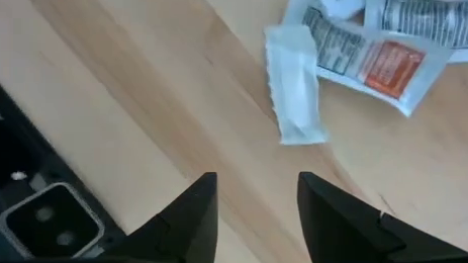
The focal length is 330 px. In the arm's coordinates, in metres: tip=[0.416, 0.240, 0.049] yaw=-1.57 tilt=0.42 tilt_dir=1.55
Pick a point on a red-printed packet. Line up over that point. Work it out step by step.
Red-printed packet: pixel (372, 56)
Where the gripper would land: (303, 136)
Gap right in the picture ≈ 0.025 m
Gap up in the picture ≈ 0.039 m
Picture right, in the arm's axes = (cos(yaw), sin(yaw)) = (cos(-1.57), sin(-1.57)) = (0.001, -1.000)
Picture up, in the arm's axes = (-sin(yaw), cos(yaw)) = (1.000, 0.001)
Move = gap right * picture right + gap up * picture up = 0.025 * (0.001, -1.000) + 0.039 * (1.000, 0.001) = (0.039, -0.025) m
New position = tip + move = (0.416, 0.240) + (0.039, -0.025) = (0.455, 0.215) m
Length of the move = sqrt(0.039^2 + (-0.025)^2) = 0.046 m
Lined up before the move (within 0.02 m)? 0.046 >= 0.02, so no
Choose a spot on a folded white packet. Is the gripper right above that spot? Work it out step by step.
Folded white packet: pixel (297, 97)
Where the gripper would land: (303, 136)
Gap right in the picture ≈ -0.004 m
Gap up in the picture ≈ 0.019 m
Picture right, in the arm's axes = (cos(yaw), sin(yaw)) = (cos(-1.57), sin(-1.57)) = (0.001, -1.000)
Picture up, in the arm's axes = (-sin(yaw), cos(yaw)) = (1.000, 0.001)
Move = gap right * picture right + gap up * picture up = -0.004 * (0.001, -1.000) + 0.019 * (1.000, 0.001) = (0.019, 0.004) m
New position = tip + move = (0.416, 0.240) + (0.019, 0.004) = (0.435, 0.244) m
Length of the move = sqrt(0.019^2 + 0.004^2) = 0.019 m
Lined up (within 0.02 m)? 0.019 < 0.02, so yes
